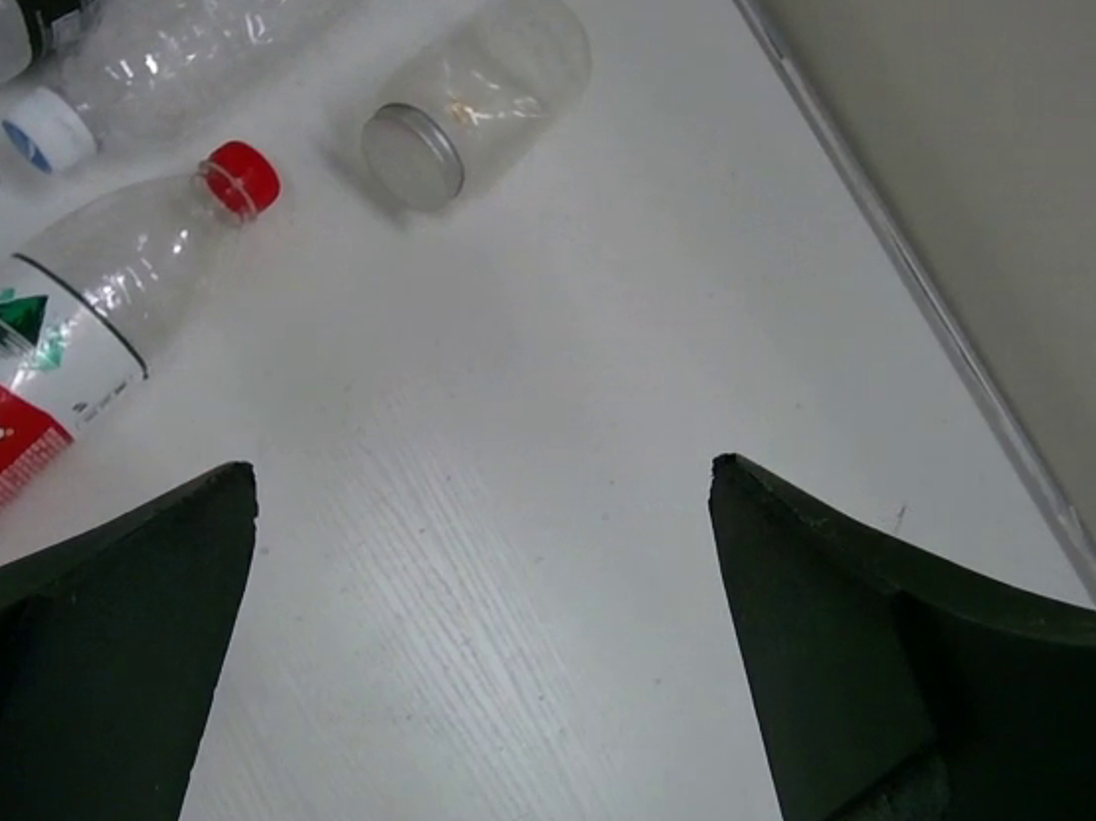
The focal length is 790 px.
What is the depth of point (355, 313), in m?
0.379
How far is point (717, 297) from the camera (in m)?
0.472
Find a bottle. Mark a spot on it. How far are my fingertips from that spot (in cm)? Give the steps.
Where the fingertips would meet: at (483, 477), depth: about 14.9 cm
Bottle: at (12, 370), depth: about 26.2 cm
Forward = object depth - fingertip depth = 26.2 - 14.9 = 11.3 cm
Right of the fingertips: about -16.3 cm
Down from the fingertips: about -2.1 cm
Straight-line distance = sqrt(forward^2 + right^2 + down^2) = sqrt(11.3^2 + (-16.3)^2 + (-2.1)^2) = 19.9 cm
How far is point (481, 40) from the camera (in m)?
0.403
